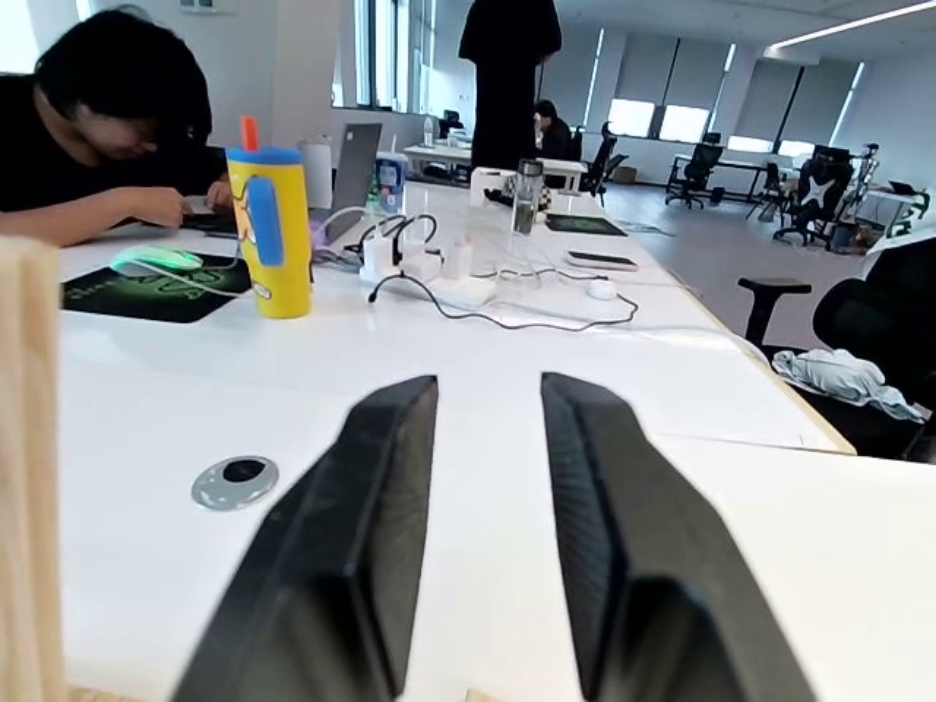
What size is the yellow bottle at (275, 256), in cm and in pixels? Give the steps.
Actual span: about 20.2 cm
Edge pixels: (263, 150), (282, 317)
Apparent span = sqrt((282 - 263)^2 + (317 - 150)^2) = 168 px
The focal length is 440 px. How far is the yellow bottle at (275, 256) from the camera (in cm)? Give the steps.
Distance from the camera = focal length * actual span / apparent span = 440 * 20.2 / 168 = 52.9 cm
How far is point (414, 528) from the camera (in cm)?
7.3
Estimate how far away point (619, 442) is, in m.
0.068
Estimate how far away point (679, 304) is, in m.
0.801
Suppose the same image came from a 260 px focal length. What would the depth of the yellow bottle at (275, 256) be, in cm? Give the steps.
Distance from the camera = focal length * actual span / apparent span = 260 * 20.2 / 168 = 31.3 cm
